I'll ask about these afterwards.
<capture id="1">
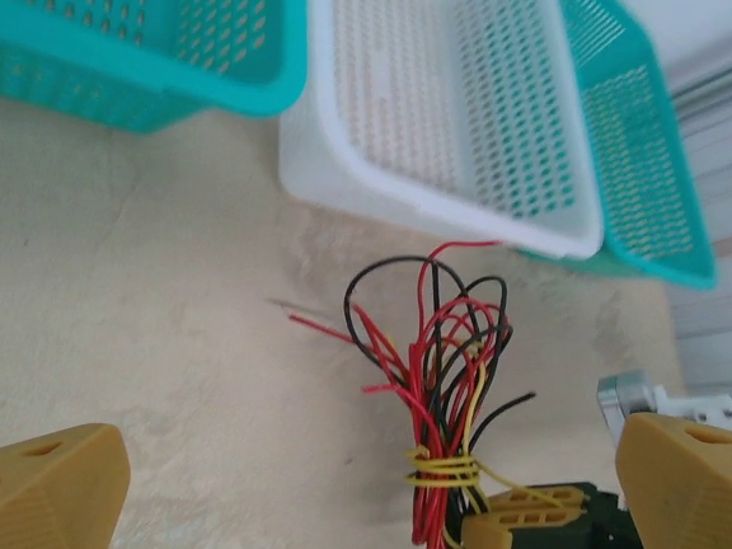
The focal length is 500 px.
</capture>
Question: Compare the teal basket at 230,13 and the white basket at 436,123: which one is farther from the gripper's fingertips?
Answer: white basket

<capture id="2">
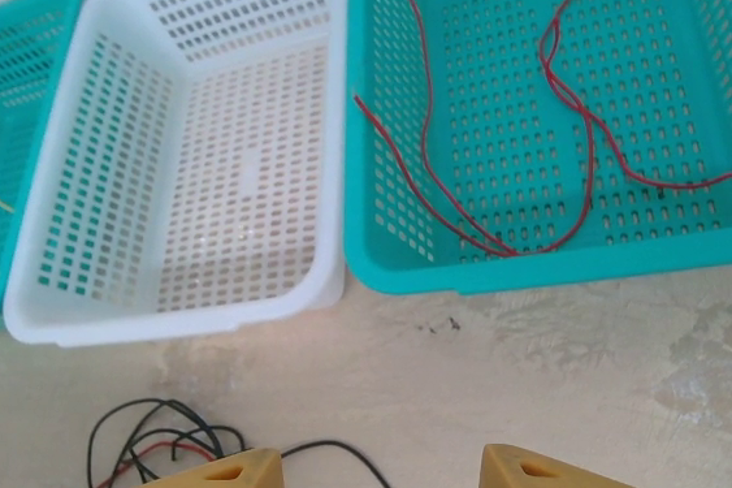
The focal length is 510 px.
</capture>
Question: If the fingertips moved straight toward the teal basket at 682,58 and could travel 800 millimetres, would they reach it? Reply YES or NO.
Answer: YES

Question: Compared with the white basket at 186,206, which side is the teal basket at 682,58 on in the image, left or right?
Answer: right

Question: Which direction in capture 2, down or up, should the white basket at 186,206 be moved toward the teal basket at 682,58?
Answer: up

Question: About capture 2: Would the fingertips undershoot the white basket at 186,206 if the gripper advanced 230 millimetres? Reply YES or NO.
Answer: YES

